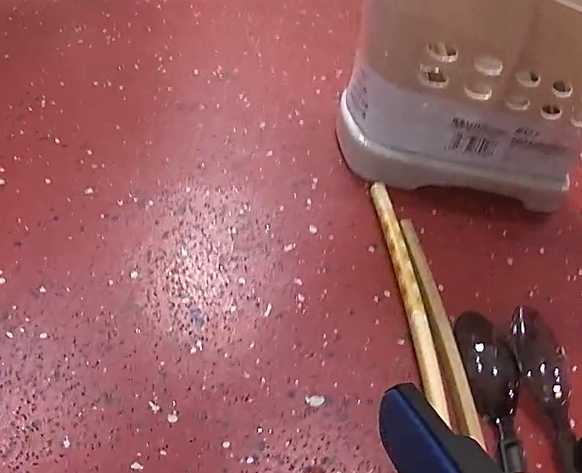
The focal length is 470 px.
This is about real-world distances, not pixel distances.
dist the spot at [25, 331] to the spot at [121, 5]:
0.37 m.
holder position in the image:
[474, 51]
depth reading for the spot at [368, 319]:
0.19 m.
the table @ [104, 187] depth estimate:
0.22 m.
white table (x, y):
No white table visible.
